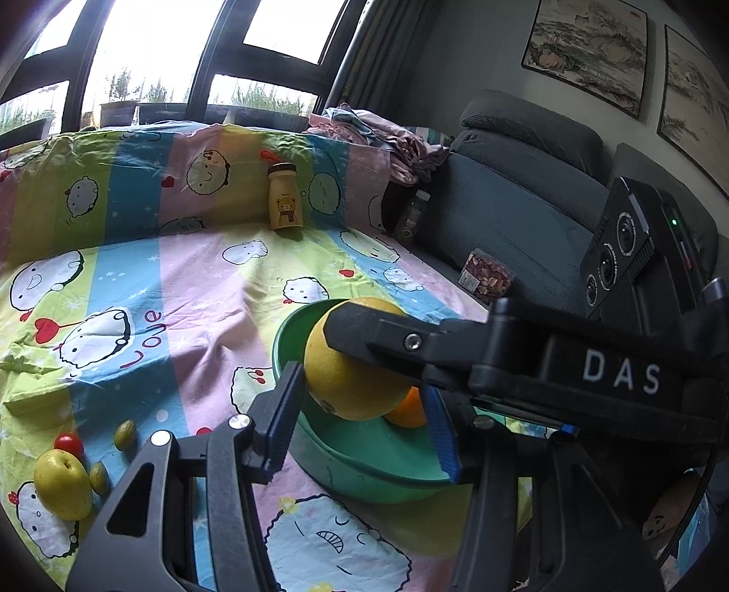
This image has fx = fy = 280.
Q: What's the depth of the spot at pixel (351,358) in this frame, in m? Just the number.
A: 0.100
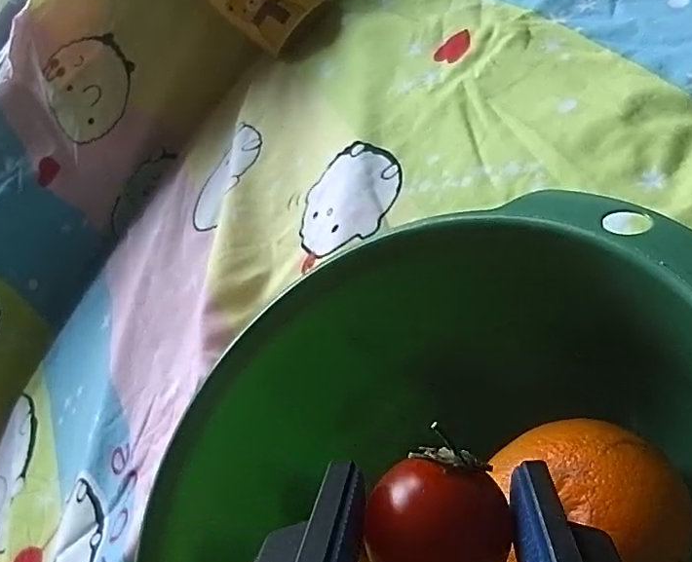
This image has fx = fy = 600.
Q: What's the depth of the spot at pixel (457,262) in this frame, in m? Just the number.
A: 0.170
